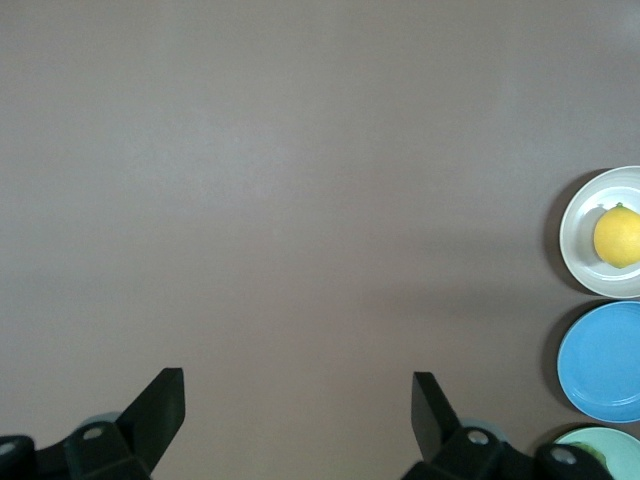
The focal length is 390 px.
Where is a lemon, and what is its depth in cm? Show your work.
Location: (616, 235)
Edge pixels: (617, 205), (617, 267)
Apparent size = 267 − 205 = 62 px
Real size ≈ 8.9 cm
Distance from the camera = focal length × real size / apparent size = 390 × 8.9 / 62 = 56.0 cm
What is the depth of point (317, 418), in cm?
65.1
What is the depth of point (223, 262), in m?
0.625
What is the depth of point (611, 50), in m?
0.561
